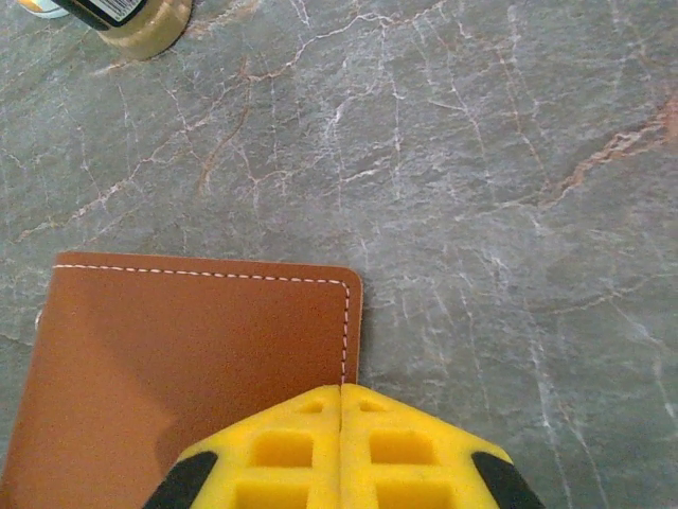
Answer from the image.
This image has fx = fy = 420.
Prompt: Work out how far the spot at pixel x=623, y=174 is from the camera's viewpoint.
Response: 0.086 meters.

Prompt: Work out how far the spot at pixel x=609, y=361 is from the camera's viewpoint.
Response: 0.082 meters.

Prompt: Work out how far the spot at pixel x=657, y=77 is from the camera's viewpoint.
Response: 0.086 meters.

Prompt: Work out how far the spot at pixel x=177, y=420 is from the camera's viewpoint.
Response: 0.105 meters.

